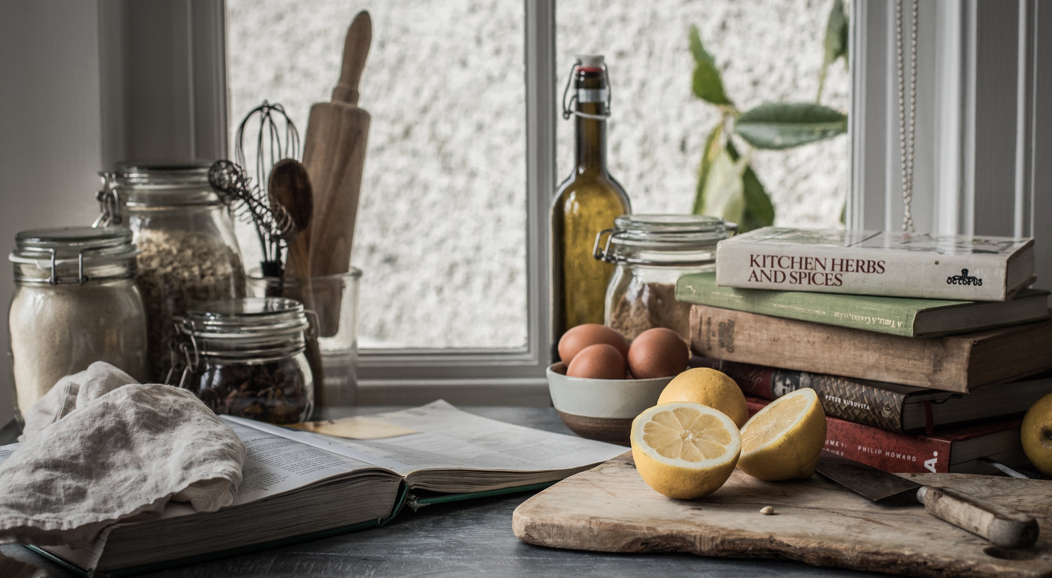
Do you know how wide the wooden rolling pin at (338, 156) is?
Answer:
5.0 cm
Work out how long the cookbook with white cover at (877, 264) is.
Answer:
21.7 cm
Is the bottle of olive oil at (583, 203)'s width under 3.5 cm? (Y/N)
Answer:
N
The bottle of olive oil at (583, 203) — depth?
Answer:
117.0 cm
